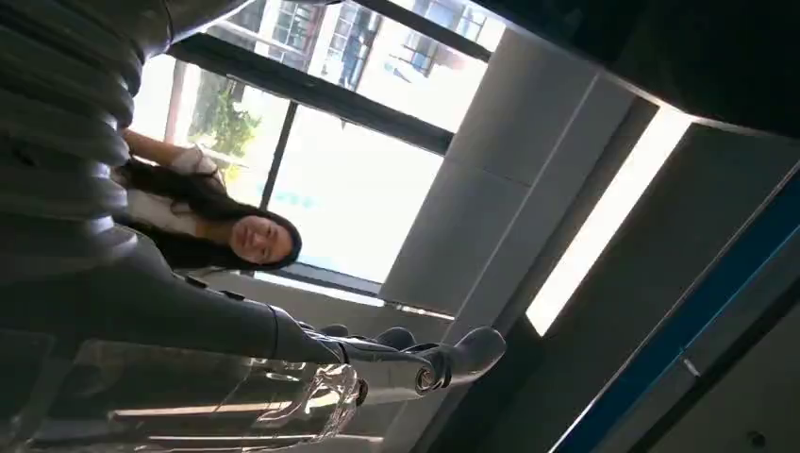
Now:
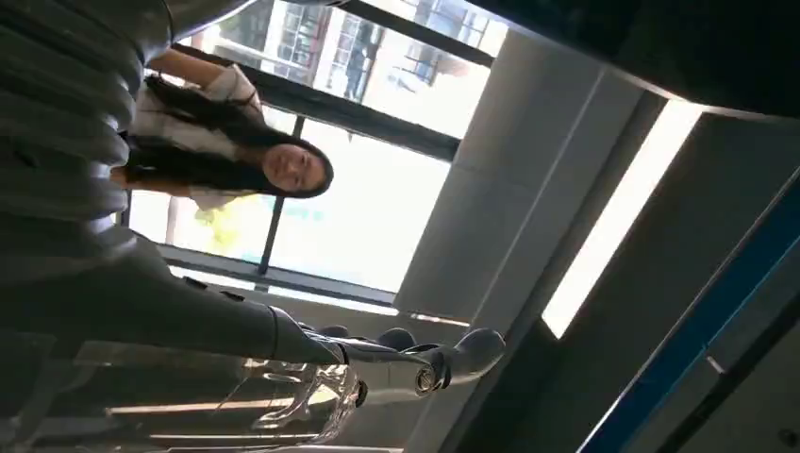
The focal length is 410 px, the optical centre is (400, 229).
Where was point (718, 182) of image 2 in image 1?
[705, 189]
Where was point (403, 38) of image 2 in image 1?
[401, 27]
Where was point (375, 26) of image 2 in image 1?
[374, 13]
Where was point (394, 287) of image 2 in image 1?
[380, 278]
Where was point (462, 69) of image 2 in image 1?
[459, 62]
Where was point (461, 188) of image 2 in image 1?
[452, 182]
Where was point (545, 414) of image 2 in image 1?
[524, 409]
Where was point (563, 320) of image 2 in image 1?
[547, 319]
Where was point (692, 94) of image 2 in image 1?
[686, 104]
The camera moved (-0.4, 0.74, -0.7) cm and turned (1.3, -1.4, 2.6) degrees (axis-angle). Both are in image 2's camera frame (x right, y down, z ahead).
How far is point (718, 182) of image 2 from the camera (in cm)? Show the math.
In image 1: (705, 189)
Lens distortion: small
Without the rotation = (705, 189) rotated by (-1.3, 1.4, -2.6) degrees = (718, 183)
Disparity in y = 183 - 182 = 1 px, too small to triangulate
Depth ≈ 220.3 cm
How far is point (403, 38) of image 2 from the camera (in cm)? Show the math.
In image 1: (401, 27)
Lens distortion: small
Without the rotation = (401, 27) rotated by (-1.3, 1.4, -2.6) degrees = (402, 38)
Disparity in x = 402 - 403 = -1 px, too small to triangulate
Depth ≈ 254.1 cm
